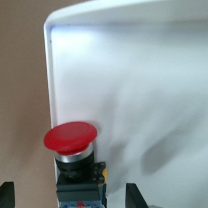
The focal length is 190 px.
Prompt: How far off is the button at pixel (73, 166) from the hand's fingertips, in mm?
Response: 27 mm away.

